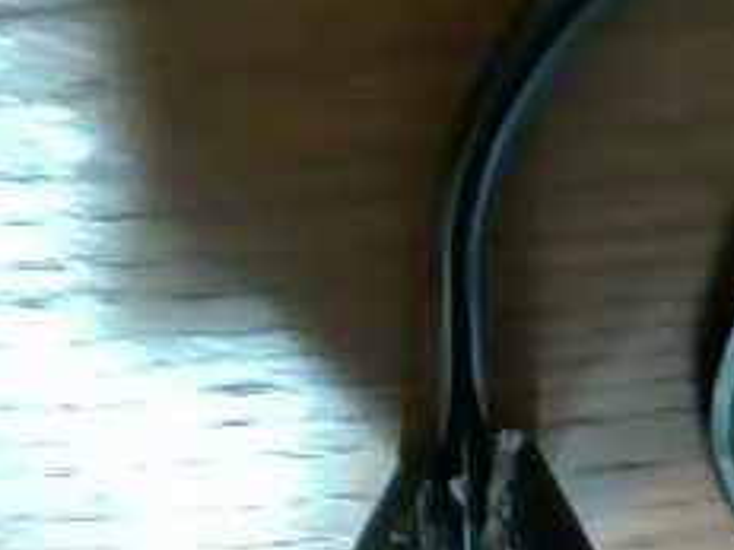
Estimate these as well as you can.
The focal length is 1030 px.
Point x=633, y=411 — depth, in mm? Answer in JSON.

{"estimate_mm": 92}

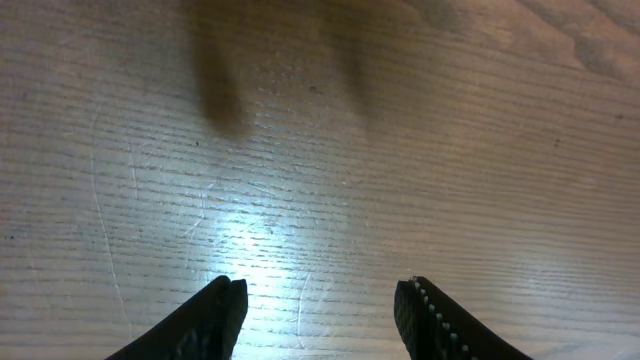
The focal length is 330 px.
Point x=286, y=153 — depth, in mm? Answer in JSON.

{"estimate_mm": 140}

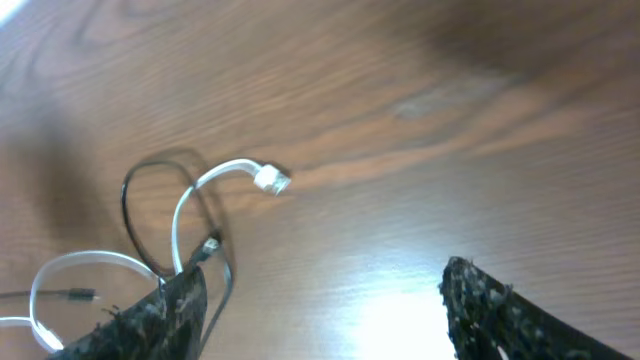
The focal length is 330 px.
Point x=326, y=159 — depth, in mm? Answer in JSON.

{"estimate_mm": 259}

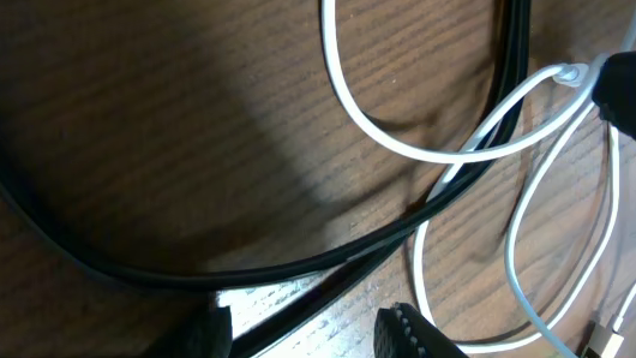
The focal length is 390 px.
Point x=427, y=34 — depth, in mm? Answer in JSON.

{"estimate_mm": 110}

